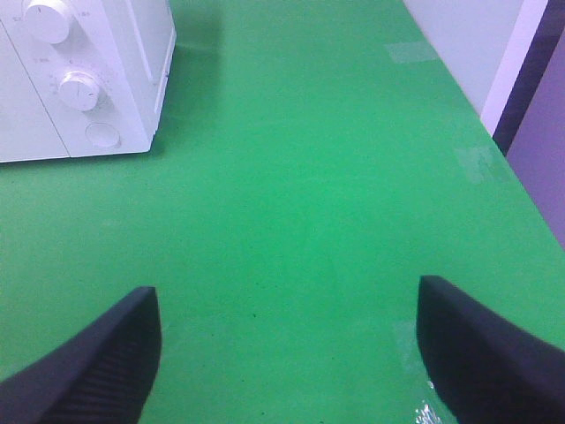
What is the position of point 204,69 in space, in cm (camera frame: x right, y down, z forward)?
(-11.7, -18.8, 66.0)

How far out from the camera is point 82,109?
448 millimetres

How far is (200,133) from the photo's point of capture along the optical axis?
0.561 m

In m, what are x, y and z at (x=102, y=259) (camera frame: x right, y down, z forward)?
(-0.178, 0.063, 0.438)

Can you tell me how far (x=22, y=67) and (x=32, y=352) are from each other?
0.867 ft

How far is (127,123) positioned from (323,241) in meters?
0.248

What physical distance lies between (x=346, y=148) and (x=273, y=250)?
17.2cm

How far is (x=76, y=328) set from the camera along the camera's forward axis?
0.390 metres

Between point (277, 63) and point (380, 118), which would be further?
point (277, 63)

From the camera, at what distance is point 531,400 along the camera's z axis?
72 mm

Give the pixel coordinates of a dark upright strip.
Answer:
(520, 79)

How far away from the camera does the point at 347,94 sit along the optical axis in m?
0.610

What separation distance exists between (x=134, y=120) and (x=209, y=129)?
0.354 feet

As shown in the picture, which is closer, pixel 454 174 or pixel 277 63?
pixel 454 174

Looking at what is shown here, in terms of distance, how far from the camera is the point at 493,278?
0.412 metres

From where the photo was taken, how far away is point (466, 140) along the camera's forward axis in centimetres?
54.1

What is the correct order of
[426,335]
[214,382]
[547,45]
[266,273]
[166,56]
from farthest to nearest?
[547,45] → [166,56] → [266,273] → [214,382] → [426,335]

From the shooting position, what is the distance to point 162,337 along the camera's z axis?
1.256 ft
